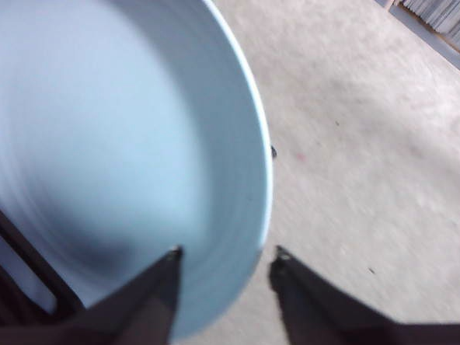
the blue plate at (114, 140) range from camera (inches): 7
the blue plate at (114, 140) left/right of gripper: left
